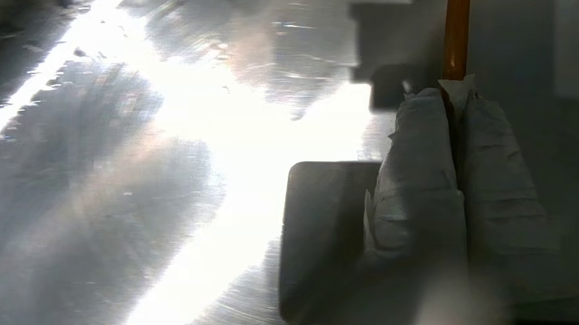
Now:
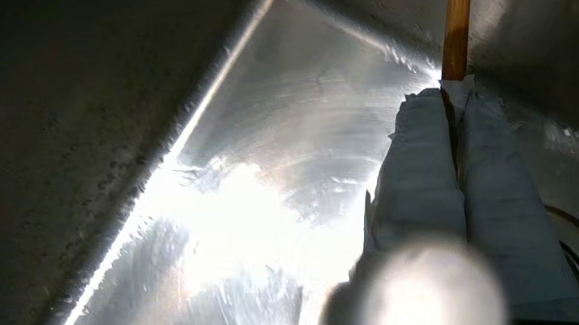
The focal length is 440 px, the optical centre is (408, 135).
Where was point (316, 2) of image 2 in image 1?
out of view
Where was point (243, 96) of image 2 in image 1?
out of view
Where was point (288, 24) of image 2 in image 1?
out of view
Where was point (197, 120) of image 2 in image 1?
out of view
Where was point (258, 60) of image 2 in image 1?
out of view
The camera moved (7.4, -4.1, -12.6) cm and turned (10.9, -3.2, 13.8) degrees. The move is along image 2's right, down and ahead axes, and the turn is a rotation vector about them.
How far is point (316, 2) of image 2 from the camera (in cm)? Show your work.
Match in image 1: out of view, so can't triangulate
Estimated depth ≈ 28.6 cm
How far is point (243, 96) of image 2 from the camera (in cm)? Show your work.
Match in image 1: out of view, so can't triangulate
Estimated depth ≈ 27.8 cm
